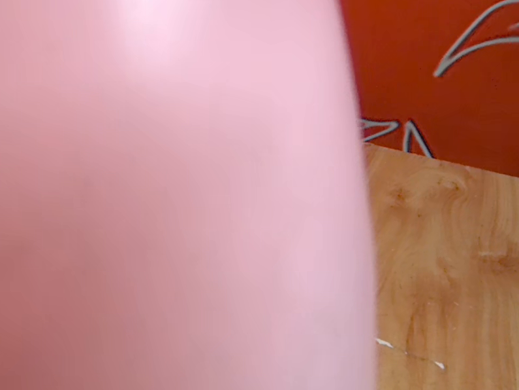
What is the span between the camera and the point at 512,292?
1.244 feet

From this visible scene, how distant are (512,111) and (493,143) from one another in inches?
1.56

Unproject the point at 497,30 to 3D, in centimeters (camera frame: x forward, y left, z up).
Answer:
(55.6, -24.8, 17.0)

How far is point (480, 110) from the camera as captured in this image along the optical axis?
1.962ft

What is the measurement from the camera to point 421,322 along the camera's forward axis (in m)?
0.339

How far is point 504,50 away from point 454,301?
1.064 ft

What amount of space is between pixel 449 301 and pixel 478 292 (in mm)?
29

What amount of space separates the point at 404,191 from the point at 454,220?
5.2 cm

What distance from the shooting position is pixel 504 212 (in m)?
0.474

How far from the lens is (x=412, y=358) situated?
0.312 meters

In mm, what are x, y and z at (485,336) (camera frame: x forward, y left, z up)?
(338, -142, -88)

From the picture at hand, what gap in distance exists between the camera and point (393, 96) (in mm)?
622

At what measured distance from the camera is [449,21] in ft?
1.856

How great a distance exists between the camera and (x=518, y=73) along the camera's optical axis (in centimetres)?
56.9
